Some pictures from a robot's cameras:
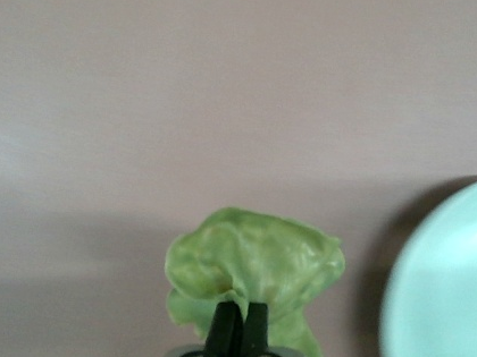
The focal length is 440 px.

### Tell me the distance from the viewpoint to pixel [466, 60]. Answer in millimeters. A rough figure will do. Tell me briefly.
The depth of pixel [466, 60] is 295mm.

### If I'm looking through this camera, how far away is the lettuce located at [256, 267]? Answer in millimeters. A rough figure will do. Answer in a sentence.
From the viewpoint of this photo, the lettuce located at [256, 267] is 146mm away.

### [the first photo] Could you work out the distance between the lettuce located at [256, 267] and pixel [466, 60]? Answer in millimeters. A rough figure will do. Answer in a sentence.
As the crow flies, the lettuce located at [256, 267] to pixel [466, 60] is 241mm.

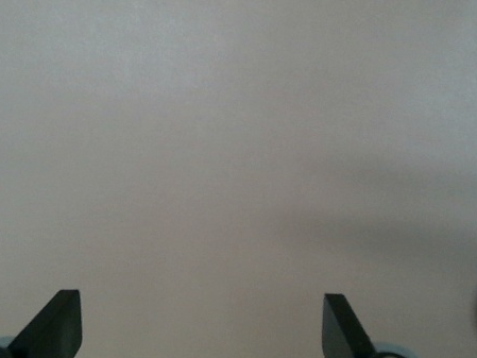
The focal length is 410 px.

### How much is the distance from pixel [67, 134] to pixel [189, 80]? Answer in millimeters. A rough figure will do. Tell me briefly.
As the crow flies, pixel [67, 134] to pixel [189, 80] is 204mm.

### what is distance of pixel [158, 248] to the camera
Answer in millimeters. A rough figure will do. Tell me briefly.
The range from the camera to pixel [158, 248] is 641mm.

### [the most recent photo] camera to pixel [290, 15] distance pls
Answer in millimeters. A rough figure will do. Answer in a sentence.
Seen from the camera, pixel [290, 15] lies at a depth of 568mm.

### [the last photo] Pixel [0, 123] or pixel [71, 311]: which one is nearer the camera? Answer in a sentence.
Between pixel [71, 311] and pixel [0, 123], the nearer to the camera turns out to be pixel [71, 311].

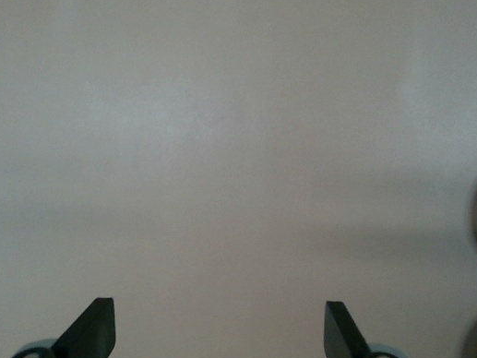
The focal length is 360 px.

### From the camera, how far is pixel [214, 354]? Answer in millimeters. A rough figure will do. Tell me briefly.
In this image, the depth of pixel [214, 354] is roughly 554mm.

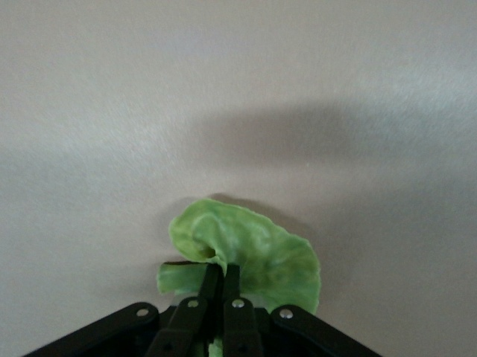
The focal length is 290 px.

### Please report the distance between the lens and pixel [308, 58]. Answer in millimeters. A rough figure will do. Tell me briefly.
The distance between the lens and pixel [308, 58] is 145mm.

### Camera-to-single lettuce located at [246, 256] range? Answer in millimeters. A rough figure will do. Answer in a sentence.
The single lettuce located at [246, 256] lies at roughly 150mm from the camera.

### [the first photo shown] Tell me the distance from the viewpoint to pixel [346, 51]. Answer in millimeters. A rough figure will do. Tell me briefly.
Pixel [346, 51] is at a depth of 289mm.

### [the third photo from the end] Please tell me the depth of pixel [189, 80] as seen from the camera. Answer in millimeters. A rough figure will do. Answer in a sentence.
The distance from the camera to pixel [189, 80] comes out to 591mm.

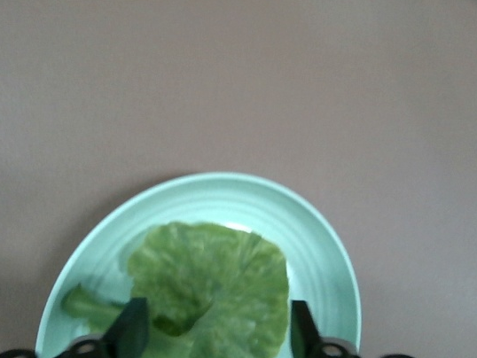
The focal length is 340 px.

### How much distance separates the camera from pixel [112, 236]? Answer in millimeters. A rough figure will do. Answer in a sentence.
From where the picture was taken, pixel [112, 236] is about 188mm away.

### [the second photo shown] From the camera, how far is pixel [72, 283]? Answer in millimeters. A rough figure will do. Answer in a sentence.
Relative to the camera, pixel [72, 283] sits at a depth of 659mm.

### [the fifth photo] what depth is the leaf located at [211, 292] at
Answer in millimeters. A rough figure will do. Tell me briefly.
The leaf located at [211, 292] sits 187mm from the camera.

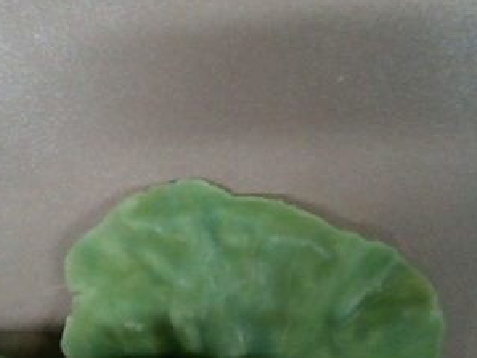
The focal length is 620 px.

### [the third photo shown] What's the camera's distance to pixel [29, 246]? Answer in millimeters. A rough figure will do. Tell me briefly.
Pixel [29, 246] appears at a camera distance of 578mm.

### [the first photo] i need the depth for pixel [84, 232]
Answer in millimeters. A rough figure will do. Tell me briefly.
Pixel [84, 232] appears at a camera distance of 275mm.

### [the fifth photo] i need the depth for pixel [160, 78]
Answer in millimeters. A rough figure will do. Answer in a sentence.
From where the picture was taken, pixel [160, 78] is about 224mm away.

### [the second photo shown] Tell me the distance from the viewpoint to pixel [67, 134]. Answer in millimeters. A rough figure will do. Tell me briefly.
The scene depth at pixel [67, 134] is 614mm.

